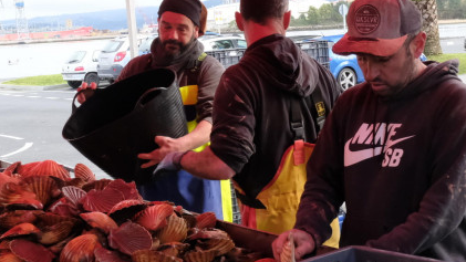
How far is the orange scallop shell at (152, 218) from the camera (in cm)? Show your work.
Endpoints: (165, 202), (144, 228)
True span ≈ 9.7 cm
Apparent span = √((165 - 144)² + (228 - 202)²) = 33 px
Focal length ≈ 810 px
Distance = focal length · true span / apparent span = 810 · 9.7 / 33 = 238.1 cm
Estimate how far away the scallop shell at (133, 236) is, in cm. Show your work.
Endpoints: (108, 238), (152, 238)
True span ≈ 12.5 cm
Apparent span = 152 - 108 = 44 px
Distance = focal length · true span / apparent span = 810 · 12.5 / 44 = 230.1 cm
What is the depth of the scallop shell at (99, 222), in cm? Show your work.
Endpoints: (81, 213), (117, 228)
True span ≈ 11.3 cm
Apparent span = √((117 - 81)² + (228 - 213)²) = 39 px
Distance = focal length · true span / apparent span = 810 · 11.3 / 39 = 234.7 cm
